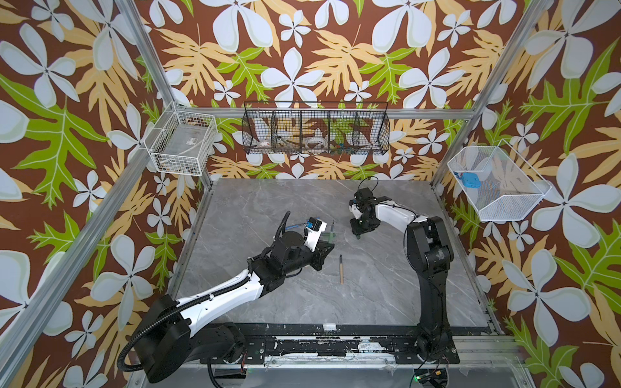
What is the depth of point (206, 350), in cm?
55.4
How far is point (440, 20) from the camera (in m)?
0.730
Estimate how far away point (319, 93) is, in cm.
90.4
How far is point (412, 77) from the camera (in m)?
0.859
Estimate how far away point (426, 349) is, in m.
0.663
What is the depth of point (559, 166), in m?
0.629
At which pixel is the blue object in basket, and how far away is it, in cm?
(471, 180), 87.2 cm
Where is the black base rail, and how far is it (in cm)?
(268, 344), 77.4 cm
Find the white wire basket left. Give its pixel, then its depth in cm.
(181, 142), 87.4 cm
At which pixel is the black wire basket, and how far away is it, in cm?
(274, 127), 98.6 cm
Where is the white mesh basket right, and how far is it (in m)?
(501, 185), 0.824 m
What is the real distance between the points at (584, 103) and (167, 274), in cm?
136.9
